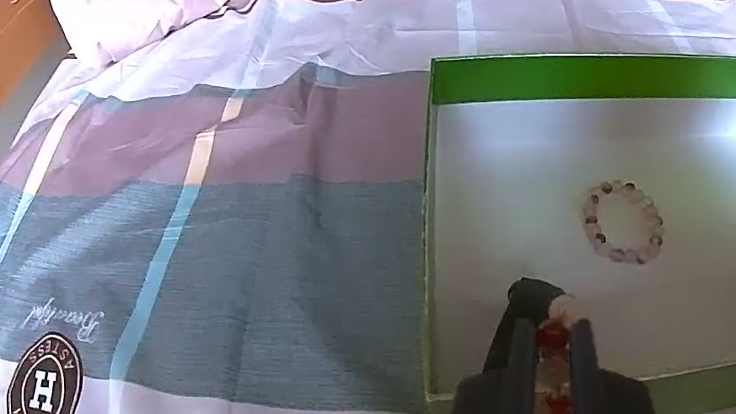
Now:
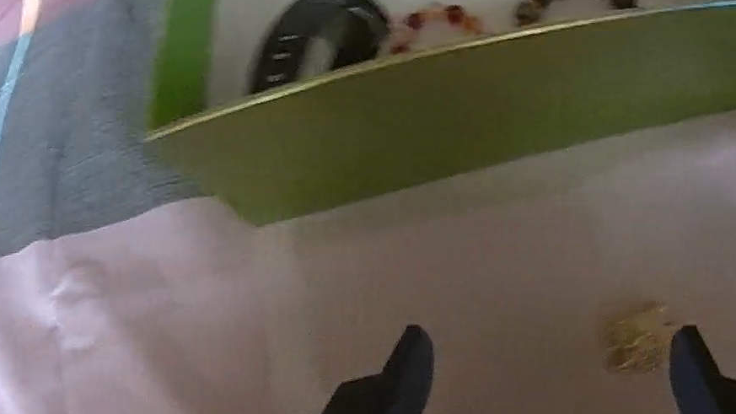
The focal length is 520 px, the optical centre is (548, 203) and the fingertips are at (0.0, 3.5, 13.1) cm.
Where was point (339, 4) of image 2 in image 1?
[544, 297]
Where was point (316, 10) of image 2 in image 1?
[532, 302]
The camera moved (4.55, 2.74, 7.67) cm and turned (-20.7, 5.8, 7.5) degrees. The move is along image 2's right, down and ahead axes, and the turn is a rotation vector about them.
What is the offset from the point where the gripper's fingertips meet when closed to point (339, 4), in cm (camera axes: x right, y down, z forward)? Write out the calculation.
Match in image 1: (544, 297)
Lens distortion: too large to triangulate
Estimated depth ≈ 14.9 cm
Right of the camera ≈ -6.7 cm
Down from the camera ≈ -6.4 cm
From the fingertips = (right, down, depth) - fingertips = (-6.7, -6.4, 14.9) - (0.0, 3.5, 13.1) = (-6.7, -9.9, 1.8) cm
Between the fingers? no
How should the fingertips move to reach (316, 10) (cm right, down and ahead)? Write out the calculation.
Match in image 1: (532, 302)
Lens distortion: too large to triangulate
Estimated depth ≈ 14.4 cm
Right of the camera ≈ -7.3 cm
Down from the camera ≈ -6.1 cm
From the fingertips = (right, down, depth) - fingertips = (-7.3, -6.1, 14.4) - (0.0, 3.5, 13.1) = (-7.3, -9.6, 1.3) cm
Between the fingers? no
